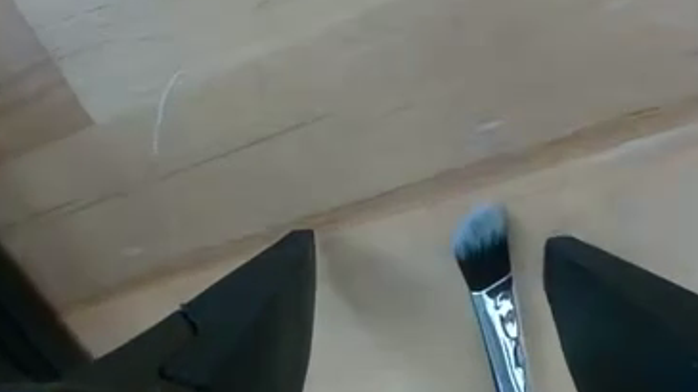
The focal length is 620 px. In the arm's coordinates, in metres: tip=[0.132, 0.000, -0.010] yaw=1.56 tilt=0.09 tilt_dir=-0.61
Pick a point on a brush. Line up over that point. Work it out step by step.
Brush: pixel (480, 238)
Going straight down, the gripper lands at: (435, 259)
Offset right in the picture ≈ 0.008 m
Offset up in the picture ≈ 0.006 m
Picture right, in the arm's axes = (cos(yaw), sin(yaw)) = (cos(1.56), sin(1.56)) = (0.011, 1.000)
Picture up, in the arm's axes = (-sin(yaw), cos(yaw)) = (-1.000, 0.011)
Move = offset right × picture right + offset up × picture up = 0.008 × (0.011, 1.000) + 0.006 × (-1.000, 0.011) = (-0.006, 0.008) m
Target = tip + move = (0.132, 0.000) + (-0.006, 0.008) = (0.126, 0.008) m
Distance to move = √((-0.006)² + 0.008²) = 0.010 m
Lined up before moving (within 0.02 m)? 0.010 < 0.02, so yes
